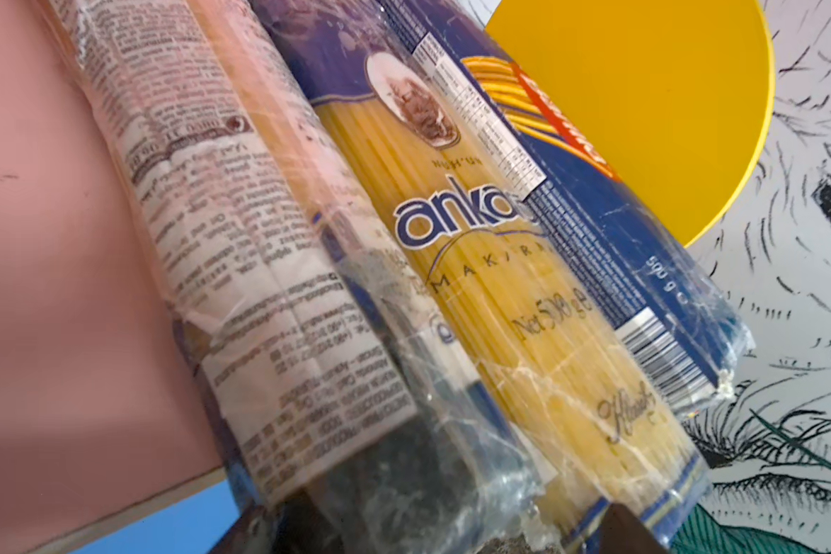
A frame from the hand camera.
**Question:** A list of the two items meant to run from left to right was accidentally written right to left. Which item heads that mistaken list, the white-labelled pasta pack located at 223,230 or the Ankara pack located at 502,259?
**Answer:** the Ankara pack

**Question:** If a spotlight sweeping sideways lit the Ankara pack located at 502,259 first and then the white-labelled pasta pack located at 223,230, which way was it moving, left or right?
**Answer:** left

